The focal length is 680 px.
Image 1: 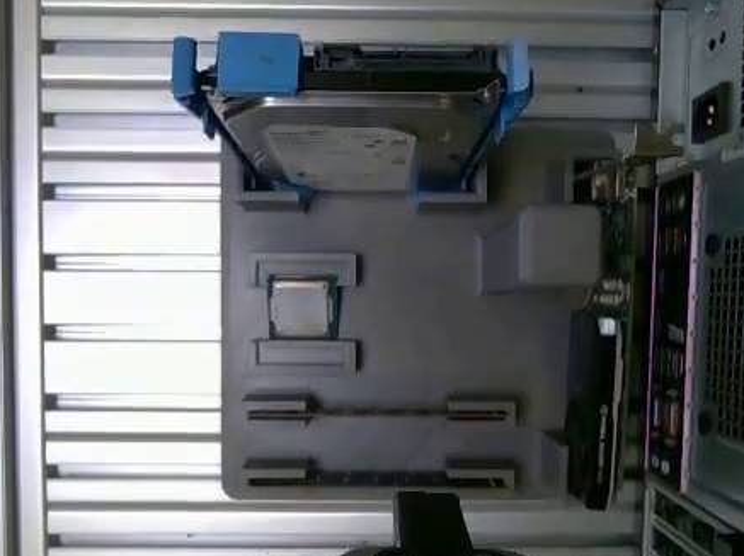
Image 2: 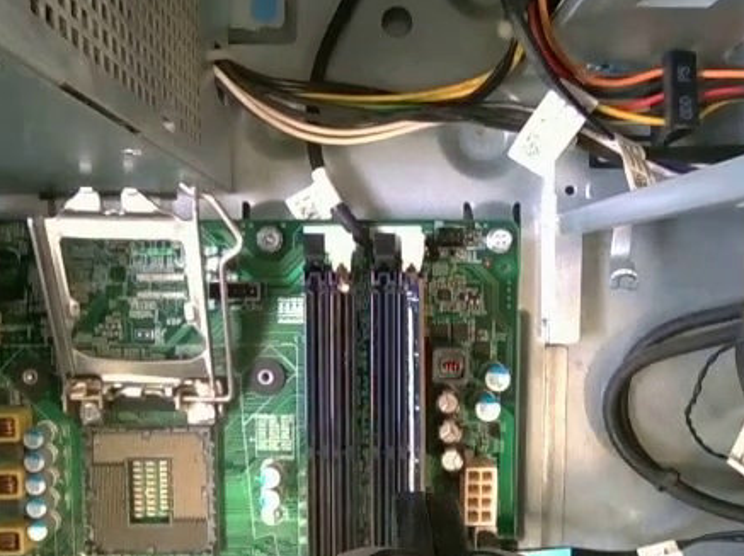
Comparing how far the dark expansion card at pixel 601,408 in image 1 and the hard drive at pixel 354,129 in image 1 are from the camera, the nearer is the hard drive.
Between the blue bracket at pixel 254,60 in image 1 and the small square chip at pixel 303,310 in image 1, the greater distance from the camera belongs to the small square chip.
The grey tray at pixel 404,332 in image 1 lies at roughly 37 centimetres from the camera.
